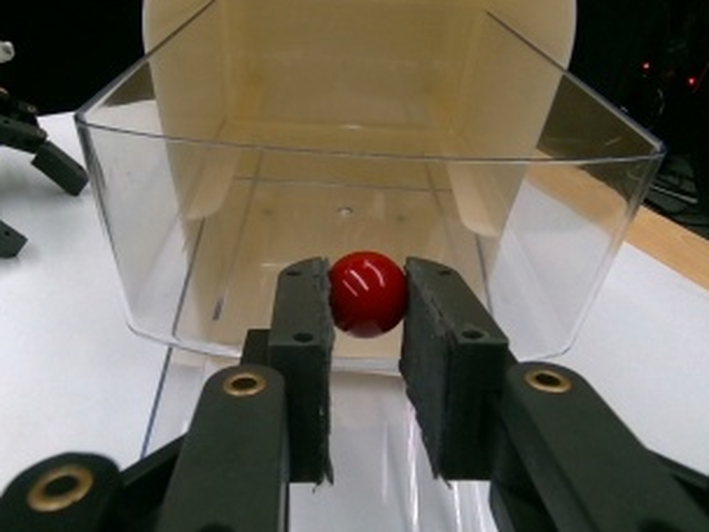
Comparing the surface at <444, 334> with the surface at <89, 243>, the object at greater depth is the surface at <89, 243>.
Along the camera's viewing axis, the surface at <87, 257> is 0.325 m out.
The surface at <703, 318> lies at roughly 0.335 m from the camera.
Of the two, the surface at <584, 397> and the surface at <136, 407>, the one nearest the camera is the surface at <584, 397>.
